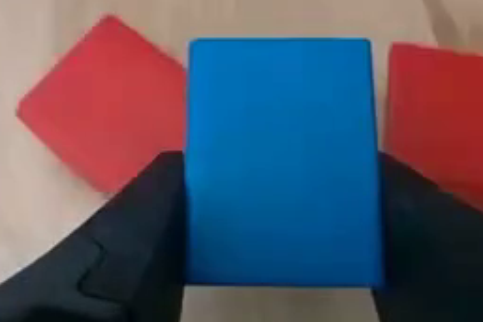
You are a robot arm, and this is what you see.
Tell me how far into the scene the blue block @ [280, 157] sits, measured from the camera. around 8.9 cm
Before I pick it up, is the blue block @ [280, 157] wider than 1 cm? yes
